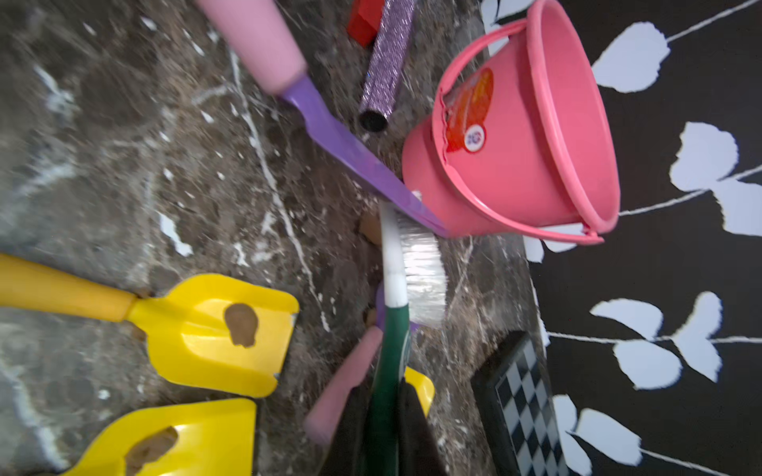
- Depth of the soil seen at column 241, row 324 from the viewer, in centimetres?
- 19.5 centimetres
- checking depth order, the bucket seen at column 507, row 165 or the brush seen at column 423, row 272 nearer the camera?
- the brush
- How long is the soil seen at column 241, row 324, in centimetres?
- 3.2 centimetres
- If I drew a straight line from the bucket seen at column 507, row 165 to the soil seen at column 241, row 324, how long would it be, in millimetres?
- 248 millimetres
